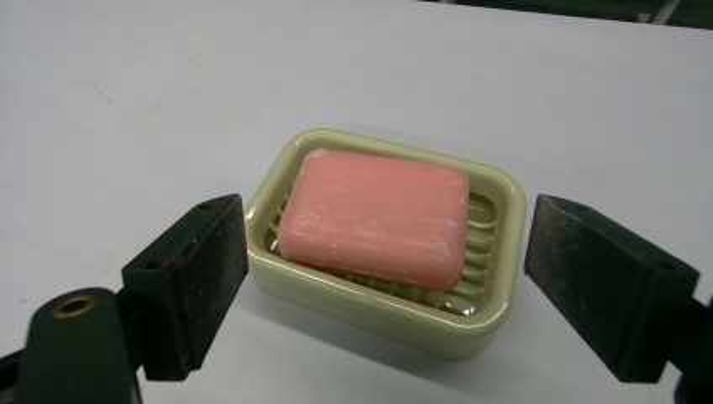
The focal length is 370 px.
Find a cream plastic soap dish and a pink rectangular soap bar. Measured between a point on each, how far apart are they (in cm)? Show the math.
Cream plastic soap dish: at (382, 317), depth ≈ 14.8 cm
Pink rectangular soap bar: at (375, 216), depth ≈ 14.9 cm
Gap in the image plane ≈ 4.1 cm
Depth gap = 14.9 - 14.8 = 0.1 cm
Total distance = √(gap in the image plane² + depth gap²) = √(4.1² + 0.1²) = 4.1 cm
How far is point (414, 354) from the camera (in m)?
0.161
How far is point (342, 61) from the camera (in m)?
0.279
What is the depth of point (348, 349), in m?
0.163
